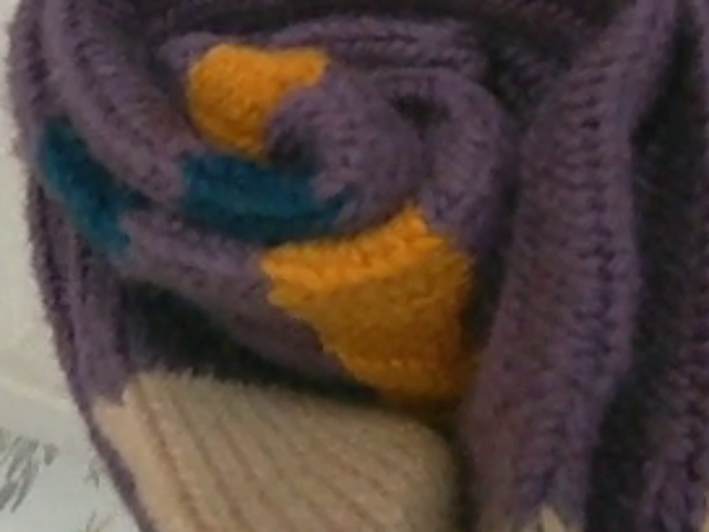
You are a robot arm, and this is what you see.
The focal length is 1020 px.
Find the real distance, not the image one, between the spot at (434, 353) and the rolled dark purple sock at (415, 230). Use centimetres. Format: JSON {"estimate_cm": 1.0}
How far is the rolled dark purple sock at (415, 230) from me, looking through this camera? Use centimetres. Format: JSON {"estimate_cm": 6.3}
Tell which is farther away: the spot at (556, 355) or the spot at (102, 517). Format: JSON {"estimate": "spot at (102, 517)"}
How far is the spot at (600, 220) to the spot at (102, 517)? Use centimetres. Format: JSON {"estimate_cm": 32.9}
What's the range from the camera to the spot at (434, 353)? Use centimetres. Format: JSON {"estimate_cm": 6.8}
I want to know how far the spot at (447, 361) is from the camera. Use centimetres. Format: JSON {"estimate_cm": 6.9}
